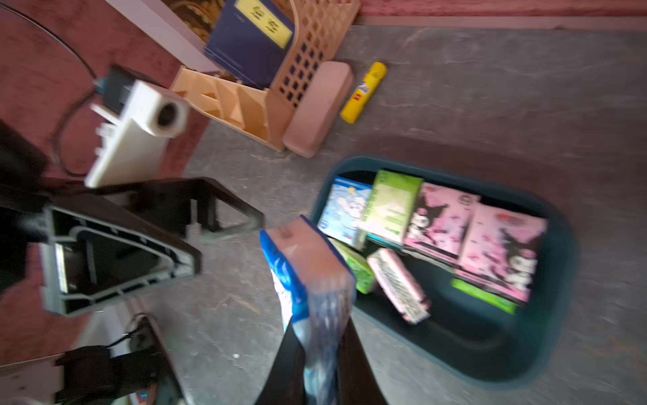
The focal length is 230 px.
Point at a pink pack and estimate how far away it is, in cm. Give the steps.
Location: (504, 238)
Opposite edges: (490, 292), (510, 211)
Apparent size = sqrt((510 - 490)^2 + (292 - 211)^2) = 83 px
True size: about 7.1 cm
Distance from the camera = focal length * true size / apparent size = 230 * 7.1 / 83 = 19.7 cm
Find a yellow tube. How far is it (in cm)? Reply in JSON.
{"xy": [362, 93], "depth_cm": 36.4}
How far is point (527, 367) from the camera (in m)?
0.18
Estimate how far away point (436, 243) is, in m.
0.23
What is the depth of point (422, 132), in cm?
32.5
